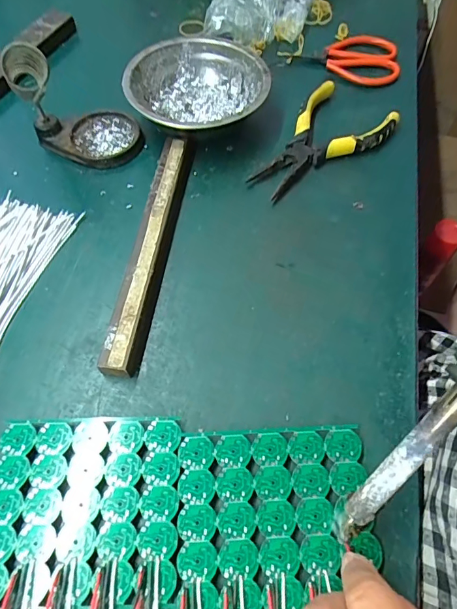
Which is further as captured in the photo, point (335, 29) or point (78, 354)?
point (335, 29)

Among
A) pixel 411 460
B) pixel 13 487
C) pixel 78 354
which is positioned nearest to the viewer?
pixel 411 460

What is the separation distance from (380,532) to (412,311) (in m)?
0.15

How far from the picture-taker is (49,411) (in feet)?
0.89

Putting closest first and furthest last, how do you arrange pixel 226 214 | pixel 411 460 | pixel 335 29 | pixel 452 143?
pixel 411 460 < pixel 226 214 < pixel 335 29 < pixel 452 143

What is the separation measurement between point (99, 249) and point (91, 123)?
14.1cm

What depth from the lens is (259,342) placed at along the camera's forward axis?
298 mm

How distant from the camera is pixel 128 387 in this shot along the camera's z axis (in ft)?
0.92

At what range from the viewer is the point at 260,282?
0.32 metres

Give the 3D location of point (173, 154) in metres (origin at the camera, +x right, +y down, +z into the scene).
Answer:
(-0.047, -0.128, 0.362)

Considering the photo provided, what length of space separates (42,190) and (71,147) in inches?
1.94

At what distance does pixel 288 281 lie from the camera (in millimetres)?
323

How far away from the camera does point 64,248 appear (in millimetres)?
334

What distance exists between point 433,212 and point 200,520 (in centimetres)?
93.1

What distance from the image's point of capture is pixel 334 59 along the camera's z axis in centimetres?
43.0

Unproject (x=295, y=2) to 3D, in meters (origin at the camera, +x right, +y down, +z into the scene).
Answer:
(0.072, -0.325, 0.455)

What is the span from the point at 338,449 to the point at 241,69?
34.6 centimetres

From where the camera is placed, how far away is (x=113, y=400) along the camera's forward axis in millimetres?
277

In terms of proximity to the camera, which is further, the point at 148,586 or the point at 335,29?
the point at 335,29

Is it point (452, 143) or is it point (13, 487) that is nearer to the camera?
point (13, 487)

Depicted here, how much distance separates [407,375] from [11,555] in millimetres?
259

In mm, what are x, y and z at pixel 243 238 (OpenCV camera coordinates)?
(12, -54, 346)

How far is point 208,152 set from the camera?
38.3 centimetres
